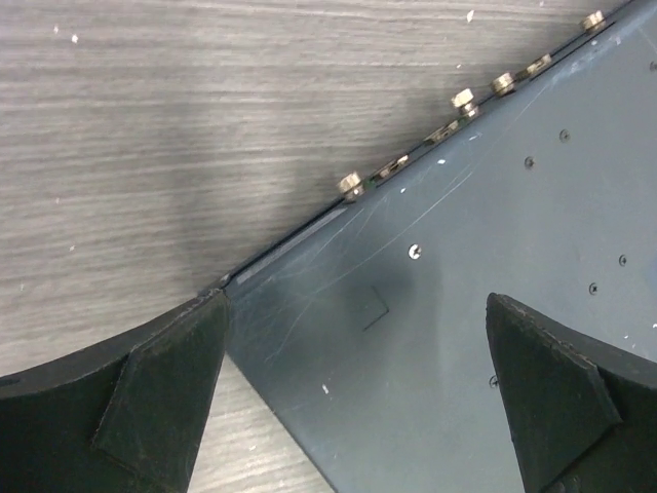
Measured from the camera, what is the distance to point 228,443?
0.200 meters

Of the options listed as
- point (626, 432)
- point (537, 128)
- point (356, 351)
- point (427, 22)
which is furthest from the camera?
point (427, 22)

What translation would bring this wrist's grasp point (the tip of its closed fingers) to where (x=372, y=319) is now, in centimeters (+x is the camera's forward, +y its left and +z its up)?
(2.2, -0.7, -1.0)

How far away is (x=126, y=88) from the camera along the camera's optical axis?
0.188 m

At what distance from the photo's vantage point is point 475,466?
0.602ft

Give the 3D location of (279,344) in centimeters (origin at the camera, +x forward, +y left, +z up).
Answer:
(16.2, 1.7, -3.5)

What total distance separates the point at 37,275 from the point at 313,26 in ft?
0.517

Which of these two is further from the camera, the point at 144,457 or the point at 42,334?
the point at 42,334

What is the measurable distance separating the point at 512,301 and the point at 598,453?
58 mm

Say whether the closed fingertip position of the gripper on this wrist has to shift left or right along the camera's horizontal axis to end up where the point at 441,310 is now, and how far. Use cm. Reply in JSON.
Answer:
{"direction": "right", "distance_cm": 3.7}

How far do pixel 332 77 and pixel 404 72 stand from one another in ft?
0.126

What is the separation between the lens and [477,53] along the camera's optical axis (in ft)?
0.753

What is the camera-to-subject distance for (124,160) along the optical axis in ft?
0.617

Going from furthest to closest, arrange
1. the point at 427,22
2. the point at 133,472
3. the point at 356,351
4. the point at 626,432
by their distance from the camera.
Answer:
the point at 427,22
the point at 356,351
the point at 133,472
the point at 626,432

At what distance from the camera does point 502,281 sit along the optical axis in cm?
18.6

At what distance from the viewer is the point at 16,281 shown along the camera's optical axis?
0.179 metres

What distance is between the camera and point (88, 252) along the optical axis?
18.5 cm

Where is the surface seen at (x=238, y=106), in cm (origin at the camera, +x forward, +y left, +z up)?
(19.9, 3.9, 6.2)

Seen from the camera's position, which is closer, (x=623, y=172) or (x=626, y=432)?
(x=626, y=432)

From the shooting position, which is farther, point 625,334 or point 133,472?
point 625,334

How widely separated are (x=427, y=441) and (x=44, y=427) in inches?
5.79

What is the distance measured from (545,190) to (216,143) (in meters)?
0.148

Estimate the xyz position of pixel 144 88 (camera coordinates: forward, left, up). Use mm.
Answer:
(189, 76, 65)

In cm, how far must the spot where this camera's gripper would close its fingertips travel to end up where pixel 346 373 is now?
3.5

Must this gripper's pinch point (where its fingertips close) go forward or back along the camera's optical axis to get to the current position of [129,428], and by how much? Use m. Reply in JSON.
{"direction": "back", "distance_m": 0.059}

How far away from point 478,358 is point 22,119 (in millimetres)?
205

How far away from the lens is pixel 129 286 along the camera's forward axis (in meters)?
0.189
